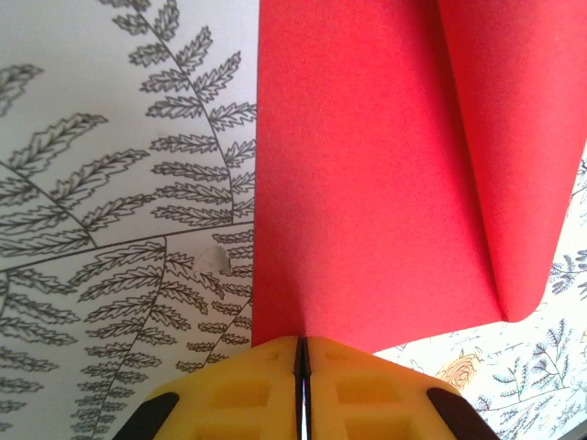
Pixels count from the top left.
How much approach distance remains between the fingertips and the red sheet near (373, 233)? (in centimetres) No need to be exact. 1cm
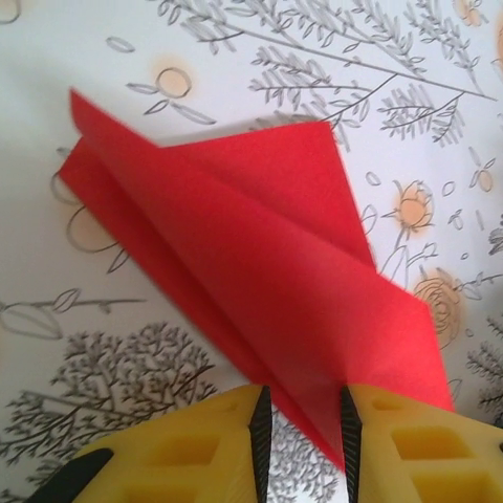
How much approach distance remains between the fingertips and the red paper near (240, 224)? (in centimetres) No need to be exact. 1cm
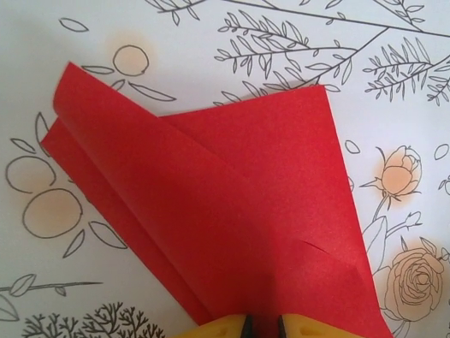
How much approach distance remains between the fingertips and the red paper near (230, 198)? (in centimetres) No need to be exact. 1cm
